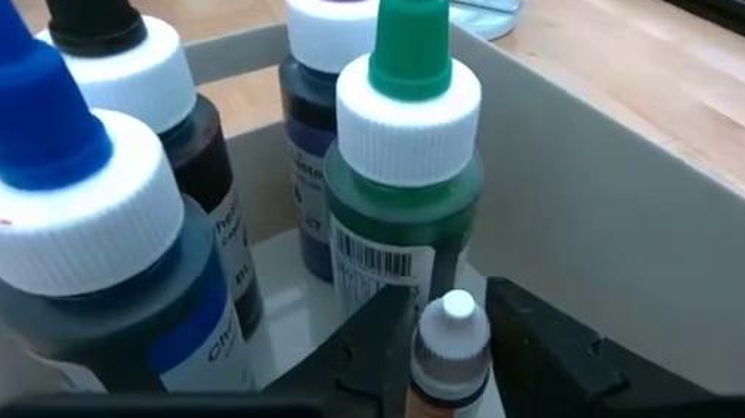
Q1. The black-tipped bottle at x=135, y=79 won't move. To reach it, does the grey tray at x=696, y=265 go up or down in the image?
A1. up

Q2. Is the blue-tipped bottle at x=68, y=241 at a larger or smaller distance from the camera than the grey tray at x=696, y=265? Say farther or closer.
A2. closer

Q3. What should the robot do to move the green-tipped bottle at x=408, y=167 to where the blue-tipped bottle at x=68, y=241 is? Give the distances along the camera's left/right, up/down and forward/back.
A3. left: 48 mm, down: 12 mm, back: 21 mm

